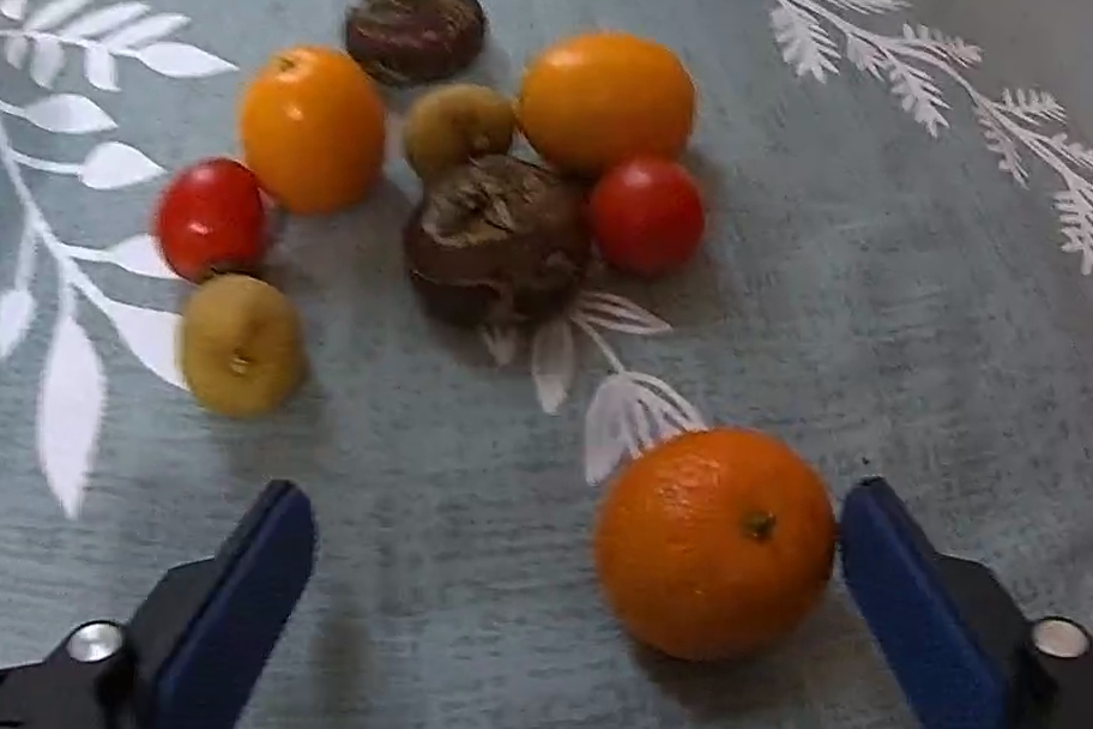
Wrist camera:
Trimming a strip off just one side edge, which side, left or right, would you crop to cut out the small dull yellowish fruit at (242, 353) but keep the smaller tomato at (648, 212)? left
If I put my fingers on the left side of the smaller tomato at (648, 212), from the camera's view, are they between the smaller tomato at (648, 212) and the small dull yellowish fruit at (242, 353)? yes
